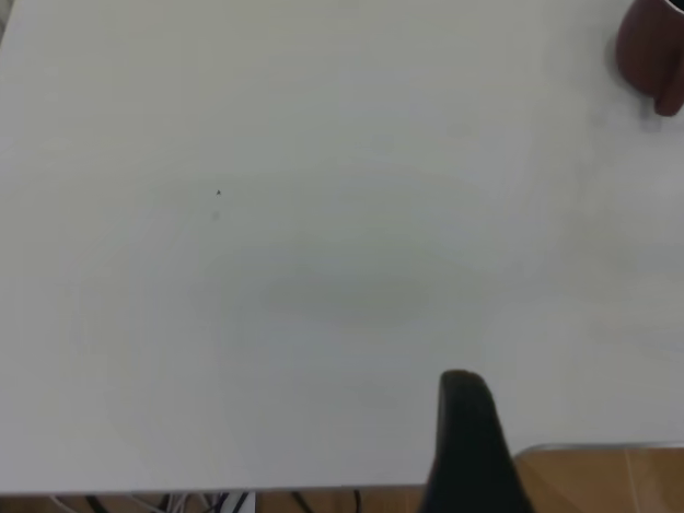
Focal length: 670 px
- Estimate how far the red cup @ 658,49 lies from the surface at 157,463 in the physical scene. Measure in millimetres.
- around 503 mm
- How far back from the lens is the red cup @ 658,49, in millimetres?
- around 549 mm
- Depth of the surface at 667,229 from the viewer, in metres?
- around 0.532 m
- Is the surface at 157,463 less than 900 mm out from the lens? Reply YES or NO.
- YES
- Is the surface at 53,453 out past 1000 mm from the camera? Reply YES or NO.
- NO
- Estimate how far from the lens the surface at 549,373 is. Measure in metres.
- around 0.486 m
